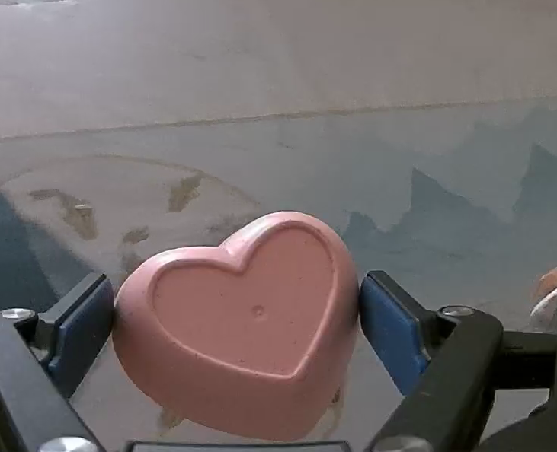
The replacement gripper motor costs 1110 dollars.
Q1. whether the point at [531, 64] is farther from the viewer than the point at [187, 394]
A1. Yep

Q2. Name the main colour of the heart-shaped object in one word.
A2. Pink

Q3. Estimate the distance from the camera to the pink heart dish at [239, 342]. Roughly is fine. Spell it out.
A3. One hundred thirty-two millimetres

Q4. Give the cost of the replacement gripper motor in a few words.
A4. 1110 dollars

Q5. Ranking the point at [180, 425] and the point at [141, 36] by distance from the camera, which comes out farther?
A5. The point at [141, 36]

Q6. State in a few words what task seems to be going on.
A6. Gripping a pink heart-shaped object

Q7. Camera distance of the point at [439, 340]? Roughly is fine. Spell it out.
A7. One hundred ten millimetres

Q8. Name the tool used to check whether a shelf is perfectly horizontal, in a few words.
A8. A spirit level

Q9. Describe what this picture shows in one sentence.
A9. A pink heart-shaped object sits between the dark jaws of a gripper, above a worn, stained grey surface.

